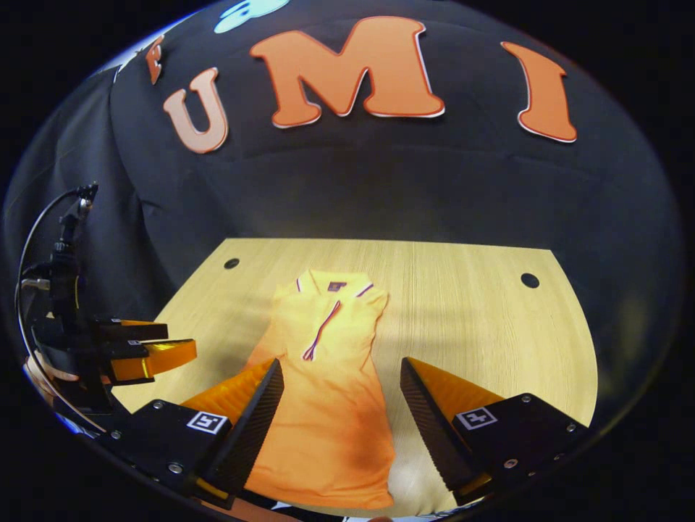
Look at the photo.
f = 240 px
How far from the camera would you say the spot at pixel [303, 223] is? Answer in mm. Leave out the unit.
697
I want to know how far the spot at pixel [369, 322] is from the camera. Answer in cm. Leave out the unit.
42.0
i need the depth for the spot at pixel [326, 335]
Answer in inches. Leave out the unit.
16.0
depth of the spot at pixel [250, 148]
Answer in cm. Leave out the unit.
50.5
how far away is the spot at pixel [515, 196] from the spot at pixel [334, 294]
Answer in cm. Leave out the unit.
51.0
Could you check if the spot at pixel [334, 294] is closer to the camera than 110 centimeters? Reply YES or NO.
YES.
